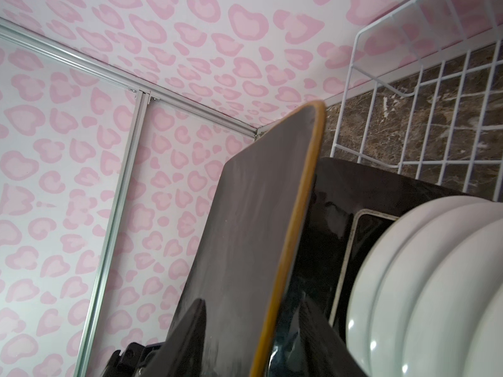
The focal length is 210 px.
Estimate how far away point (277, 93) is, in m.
0.557
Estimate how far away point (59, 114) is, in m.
0.581
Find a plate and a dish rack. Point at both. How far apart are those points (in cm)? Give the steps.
Plate: at (446, 231), depth: about 15.3 cm
Dish rack: at (492, 153), depth: about 25.0 cm
Offset across the image: about 16.1 cm
Depth offset = 25.0 - 15.3 = 9.7 cm
Distance = sqrt(offset across the image^2 + depth offset^2) = sqrt(16.1^2 + 9.7^2) = 18.8 cm
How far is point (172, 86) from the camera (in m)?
0.648
